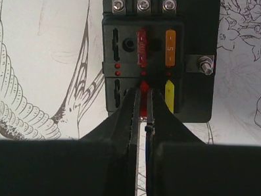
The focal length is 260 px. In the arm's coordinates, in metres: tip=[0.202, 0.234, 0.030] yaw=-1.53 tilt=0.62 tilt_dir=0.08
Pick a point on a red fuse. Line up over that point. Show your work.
Red fuse: pixel (144, 93)
Going straight down, the gripper lands at: (139, 80)
Error right in the image ≈ 0.005 m
Error up in the image ≈ 0.007 m (measured parallel to the ground, though from here the point appears below the landing spot)
Image right, in the arm's axes = (cos(yaw), sin(yaw)) = (cos(-1.53), sin(-1.53)) = (0.041, -0.999)
Image up, in the arm's axes = (-sin(yaw), cos(yaw)) = (0.999, 0.041)
Move = error right * image right + error up * image up = 0.005 * (0.041, -0.999) + 0.007 * (0.999, 0.041) = (0.007, -0.005) m
New position = tip + move = (0.202, 0.234) + (0.007, -0.005) = (0.209, 0.229) m
Length of the move = sqrt(0.007^2 + (-0.005)^2) = 0.009 m
Lined up to begin with (within 0.02 m)? 0.009 < 0.02, so yes
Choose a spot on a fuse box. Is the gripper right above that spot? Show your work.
Fuse box: pixel (197, 45)
Going straight down, the gripper lands at: (139, 80)
Error right in the image ≈ 0.036 m
Error up in the image ≈ 0.026 m
Image right, in the arm's axes = (cos(yaw), sin(yaw)) = (cos(-1.53), sin(-1.53)) = (0.041, -0.999)
Image up, in the arm's axes = (-sin(yaw), cos(yaw)) = (0.999, 0.041)
Move = error right * image right + error up * image up = 0.036 * (0.041, -0.999) + 0.026 * (0.999, 0.041) = (0.027, -0.035) m
New position = tip + move = (0.202, 0.234) + (0.027, -0.035) = (0.229, 0.199) m
Length of the move = sqrt(0.027^2 + (-0.035)^2) = 0.044 m
Lined up (within 0.02 m)? 0.044 >= 0.02, so no
